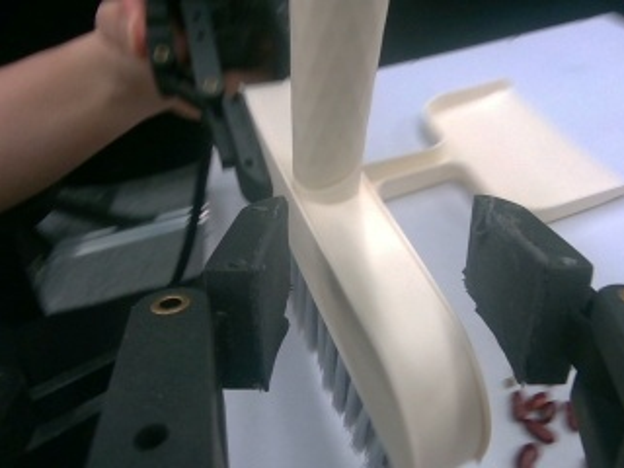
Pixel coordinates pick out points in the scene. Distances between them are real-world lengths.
The Euclidean distance from the point at (387,137) to the point at (591,22) measures 31.4 cm.
The Euclidean distance from the point at (14,158) to the point at (541,127) measures 40.6 cm.
The point at (18,225) is at a depth of 37.8 cm.
The point at (387,137) is at a depth of 39.3 cm.
Measured from the camera, the point at (14,158) is 29.7 cm away.
The range from the camera to the point at (584,229) is 27.9 cm.
